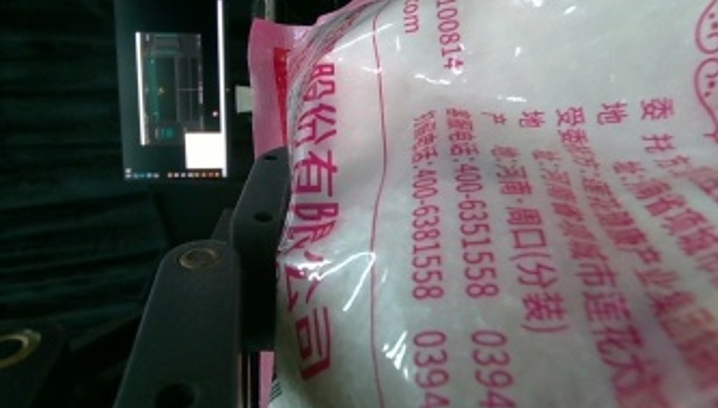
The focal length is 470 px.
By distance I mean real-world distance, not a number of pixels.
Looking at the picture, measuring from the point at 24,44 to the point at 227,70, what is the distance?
3.540 ft

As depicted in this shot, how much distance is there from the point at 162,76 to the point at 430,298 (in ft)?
6.97

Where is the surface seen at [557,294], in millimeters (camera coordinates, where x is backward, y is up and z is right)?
(-70, -13, 29)

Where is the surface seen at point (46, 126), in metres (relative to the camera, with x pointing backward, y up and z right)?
(-2.262, 0.390, -1.571)

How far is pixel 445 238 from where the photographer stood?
76 mm

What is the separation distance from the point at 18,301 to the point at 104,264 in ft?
1.64

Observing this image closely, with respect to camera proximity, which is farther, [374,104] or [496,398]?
[374,104]

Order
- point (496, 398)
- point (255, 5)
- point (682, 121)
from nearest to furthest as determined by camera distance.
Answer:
1. point (496, 398)
2. point (682, 121)
3. point (255, 5)

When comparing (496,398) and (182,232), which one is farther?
(182,232)

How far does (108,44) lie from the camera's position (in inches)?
86.93

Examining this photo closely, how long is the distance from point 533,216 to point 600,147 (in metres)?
0.03

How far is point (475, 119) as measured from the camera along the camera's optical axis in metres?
0.10

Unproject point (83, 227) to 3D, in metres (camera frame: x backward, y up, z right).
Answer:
(-2.412, -0.125, -1.460)

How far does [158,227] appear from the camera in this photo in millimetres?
2477

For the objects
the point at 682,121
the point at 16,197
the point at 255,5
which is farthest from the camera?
the point at 16,197

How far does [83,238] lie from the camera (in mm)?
2425

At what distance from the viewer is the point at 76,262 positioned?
8.036 ft

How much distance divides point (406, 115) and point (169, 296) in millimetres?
60

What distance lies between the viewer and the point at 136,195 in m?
2.42

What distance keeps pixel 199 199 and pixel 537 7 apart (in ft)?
7.21

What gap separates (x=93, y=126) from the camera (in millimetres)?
2297

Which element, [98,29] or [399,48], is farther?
[98,29]

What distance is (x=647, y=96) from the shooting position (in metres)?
0.10
